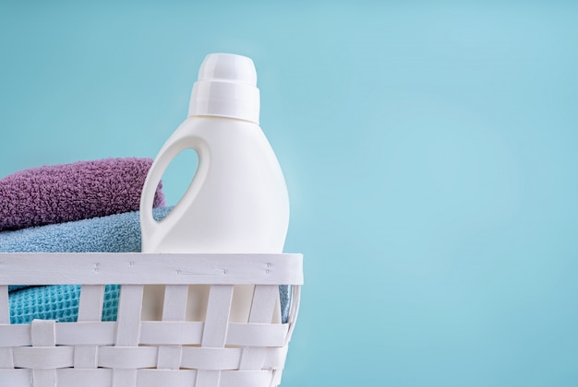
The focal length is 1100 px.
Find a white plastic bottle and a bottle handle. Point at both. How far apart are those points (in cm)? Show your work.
White plastic bottle: pixel (222, 175), depth ≈ 99.2 cm
Bottle handle: pixel (158, 174), depth ≈ 104.7 cm
Offset across the image ≈ 6.4 cm
Depth offset = 104.7 - 99.2 = 5.5 cm
Total distance = √(offset across the image² + depth offset²) = √(6.4² + 5.5²) = 8.4 cm
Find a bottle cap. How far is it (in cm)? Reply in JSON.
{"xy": [226, 88], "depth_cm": 101.5}
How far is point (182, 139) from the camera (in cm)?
101.2
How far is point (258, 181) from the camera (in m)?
1.01
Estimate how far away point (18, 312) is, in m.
0.97
